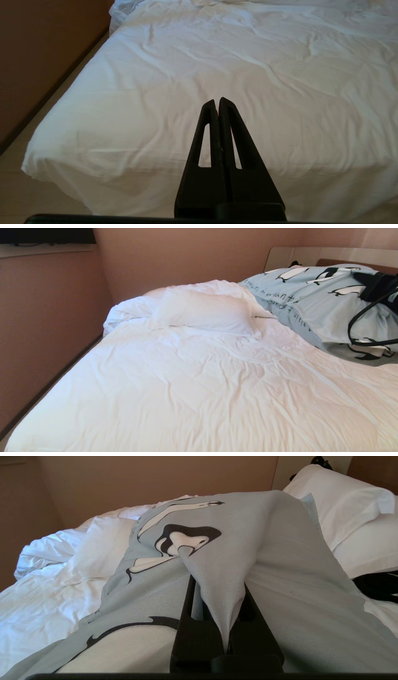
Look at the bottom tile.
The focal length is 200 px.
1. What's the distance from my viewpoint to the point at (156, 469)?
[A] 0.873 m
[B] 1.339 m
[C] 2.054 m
C
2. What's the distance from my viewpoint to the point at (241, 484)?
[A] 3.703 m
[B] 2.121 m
B
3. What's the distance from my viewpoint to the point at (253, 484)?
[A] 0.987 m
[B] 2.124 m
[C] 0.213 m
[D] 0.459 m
B
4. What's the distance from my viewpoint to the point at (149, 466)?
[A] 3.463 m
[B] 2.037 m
B
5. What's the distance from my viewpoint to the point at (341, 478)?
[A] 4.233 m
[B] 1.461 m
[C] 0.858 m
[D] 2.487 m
C
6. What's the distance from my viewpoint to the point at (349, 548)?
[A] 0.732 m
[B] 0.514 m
A
